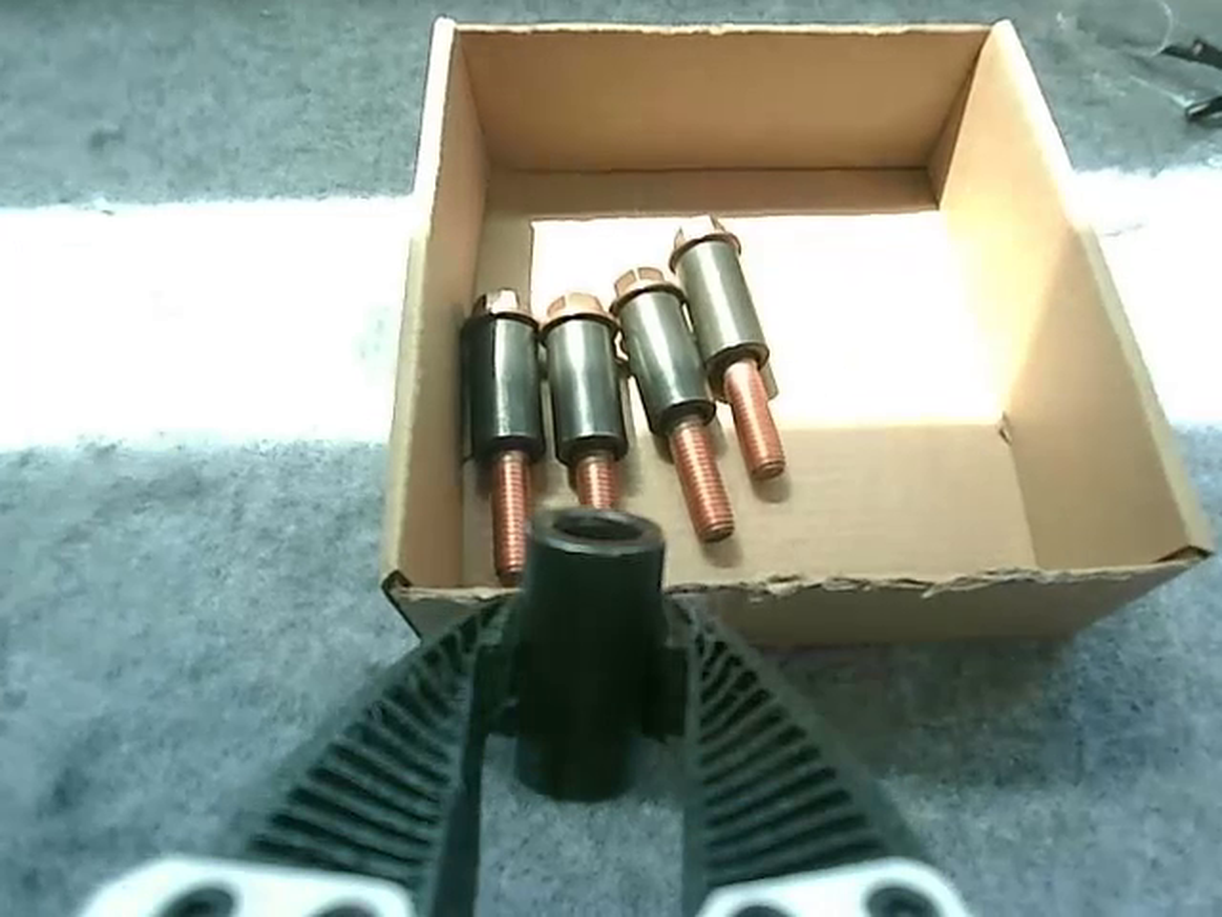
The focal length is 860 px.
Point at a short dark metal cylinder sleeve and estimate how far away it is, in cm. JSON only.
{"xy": [592, 619], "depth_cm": 11.6}
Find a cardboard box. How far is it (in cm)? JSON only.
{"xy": [986, 482], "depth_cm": 21.9}
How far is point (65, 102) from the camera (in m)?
0.276
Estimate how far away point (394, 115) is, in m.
0.279
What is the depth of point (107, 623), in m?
0.193
